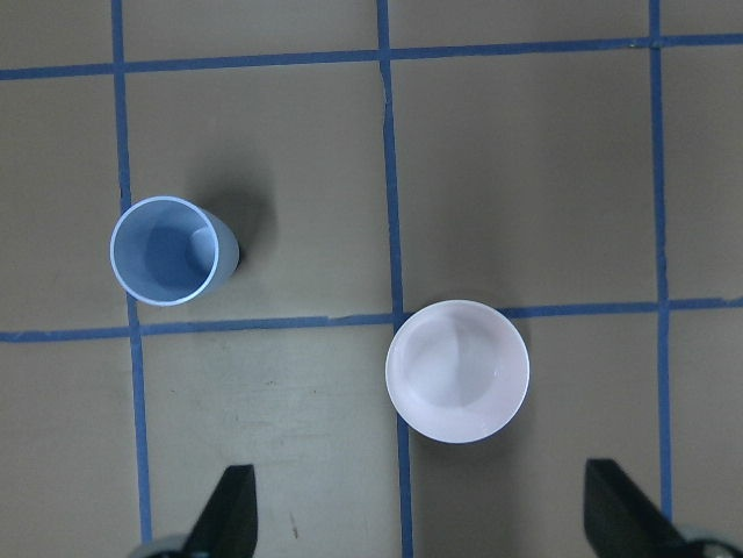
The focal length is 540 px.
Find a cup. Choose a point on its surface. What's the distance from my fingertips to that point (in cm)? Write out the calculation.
Where the fingertips would meet: at (416, 474), depth ≈ 16.0 cm
Cup: at (174, 252), depth ≈ 46.8 cm
Forward = object depth - fingertip depth = 46.8 - 16.0 = 30.8 cm
Right of the fingertips ≈ -18.6 cm
Down from the fingertips ≈ -8.2 cm
Straight-line distance = sqrt(forward^2 + right^2 + down^2) = sqrt(30.8^2 + (-18.6)^2 + (-8.2)^2) = 36.9 cm
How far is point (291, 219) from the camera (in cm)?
48.0
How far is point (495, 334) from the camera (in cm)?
46.4
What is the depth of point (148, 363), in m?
0.484
